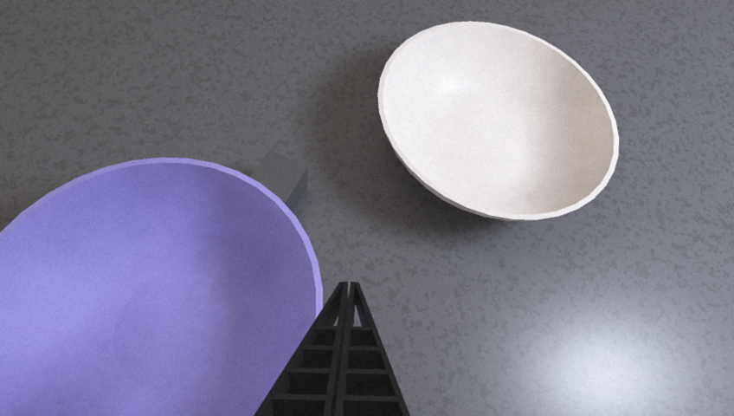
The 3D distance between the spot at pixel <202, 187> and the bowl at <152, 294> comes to 6.3cm.
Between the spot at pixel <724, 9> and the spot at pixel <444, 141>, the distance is 34.5cm.
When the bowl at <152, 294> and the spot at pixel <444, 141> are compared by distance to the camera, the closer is the bowl at <152, 294>.
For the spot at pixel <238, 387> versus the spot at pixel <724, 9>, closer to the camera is the spot at pixel <238, 387>.
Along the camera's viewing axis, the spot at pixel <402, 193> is 28.8cm out.
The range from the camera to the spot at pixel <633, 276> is 28.1cm.
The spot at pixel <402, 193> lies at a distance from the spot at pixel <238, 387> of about 14.7cm.
